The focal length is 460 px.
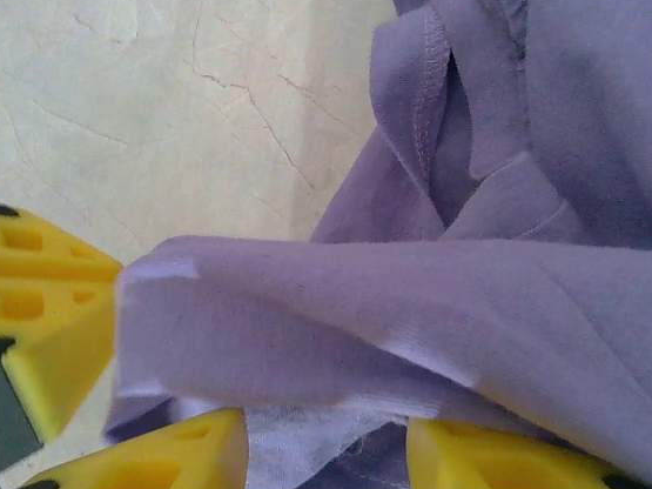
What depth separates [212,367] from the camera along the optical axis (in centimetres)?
8.5

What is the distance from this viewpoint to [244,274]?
7.9 cm

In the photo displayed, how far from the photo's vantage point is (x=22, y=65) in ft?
0.903

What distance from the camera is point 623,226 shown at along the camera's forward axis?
10.2 centimetres

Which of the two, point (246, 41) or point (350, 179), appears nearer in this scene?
point (350, 179)

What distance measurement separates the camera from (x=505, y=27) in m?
0.125

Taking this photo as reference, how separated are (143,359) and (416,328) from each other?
53mm

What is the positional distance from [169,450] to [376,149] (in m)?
0.122

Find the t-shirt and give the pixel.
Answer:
(418, 314)

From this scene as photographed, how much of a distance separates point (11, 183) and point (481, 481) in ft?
0.961

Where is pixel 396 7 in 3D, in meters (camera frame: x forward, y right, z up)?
(0.180, 0.027, 0.091)

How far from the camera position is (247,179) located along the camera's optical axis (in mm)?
197

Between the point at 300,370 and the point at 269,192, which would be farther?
the point at 269,192

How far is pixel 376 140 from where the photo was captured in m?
0.166

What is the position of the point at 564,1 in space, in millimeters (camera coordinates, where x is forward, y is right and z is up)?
(106, 54, 55)

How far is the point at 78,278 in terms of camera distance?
125 millimetres

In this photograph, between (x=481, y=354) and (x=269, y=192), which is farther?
(x=269, y=192)

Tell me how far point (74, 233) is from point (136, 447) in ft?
0.635
